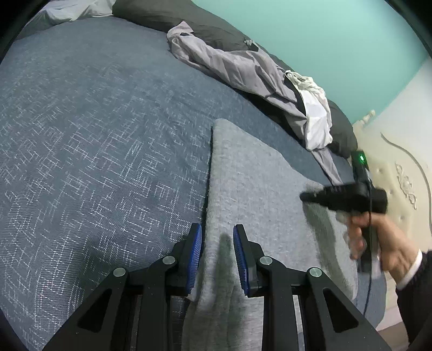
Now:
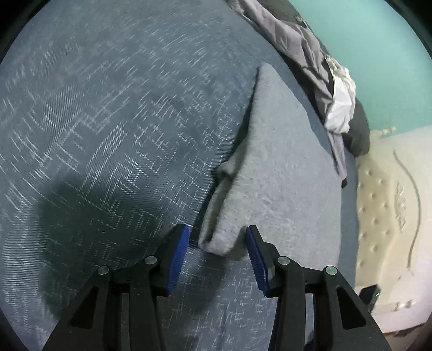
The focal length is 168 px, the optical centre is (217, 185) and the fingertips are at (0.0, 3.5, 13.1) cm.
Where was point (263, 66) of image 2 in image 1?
[217, 126]
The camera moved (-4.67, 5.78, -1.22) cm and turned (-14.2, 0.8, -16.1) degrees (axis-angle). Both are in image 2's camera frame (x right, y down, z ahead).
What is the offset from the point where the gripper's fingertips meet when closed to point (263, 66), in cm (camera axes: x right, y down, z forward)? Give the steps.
In image 1: (217, 126)
Lens distortion: too large to triangulate
Estimated depth ≈ 20.4 cm
Right of the camera ≈ 7.2 cm
Down from the camera ≈ -18.5 cm
From the fingertips = (right, down, depth) − fingertips = (7.2, -18.5, 20.4) − (0.0, 3.5, 13.1) = (7.2, -22.0, 7.3) cm
Is that point where the fingertips would close? no
